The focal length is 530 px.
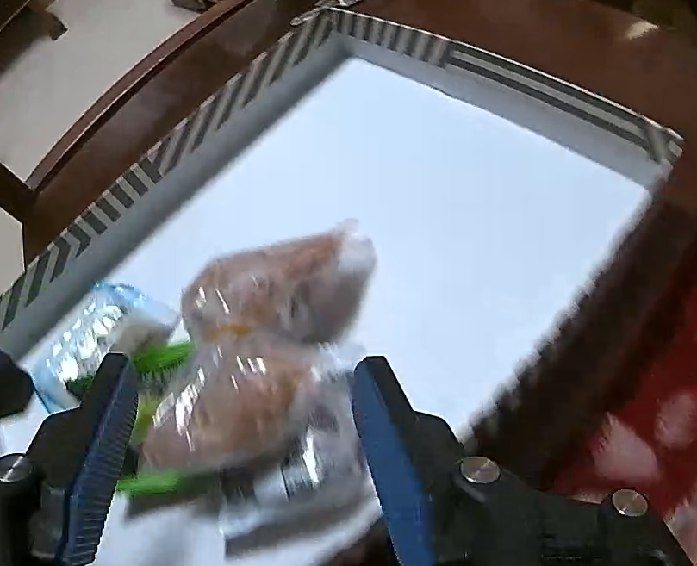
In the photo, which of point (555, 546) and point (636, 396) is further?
point (636, 396)

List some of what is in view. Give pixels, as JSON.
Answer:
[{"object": "green packet", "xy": [164, 357]}]

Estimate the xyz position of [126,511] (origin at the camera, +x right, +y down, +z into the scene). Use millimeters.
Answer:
(-93, 104, 205)

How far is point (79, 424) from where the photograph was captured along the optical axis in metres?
0.09

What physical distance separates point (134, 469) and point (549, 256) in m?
0.19

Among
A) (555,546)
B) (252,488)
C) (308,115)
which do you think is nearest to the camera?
(555,546)

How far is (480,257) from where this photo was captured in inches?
8.68

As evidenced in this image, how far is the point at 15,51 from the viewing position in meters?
1.76

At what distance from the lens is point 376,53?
0.29 m

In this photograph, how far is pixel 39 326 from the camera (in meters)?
0.28

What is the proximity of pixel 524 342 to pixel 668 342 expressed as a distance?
70 millimetres

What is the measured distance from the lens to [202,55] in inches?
15.32

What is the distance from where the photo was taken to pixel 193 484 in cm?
20.4

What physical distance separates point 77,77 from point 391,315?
1.58 metres

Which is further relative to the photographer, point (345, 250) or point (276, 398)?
point (345, 250)

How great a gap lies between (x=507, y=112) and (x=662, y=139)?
0.279 feet

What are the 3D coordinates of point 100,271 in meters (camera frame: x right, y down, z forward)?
(-0.143, -0.005, 0.285)

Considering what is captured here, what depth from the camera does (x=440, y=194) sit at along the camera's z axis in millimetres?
243
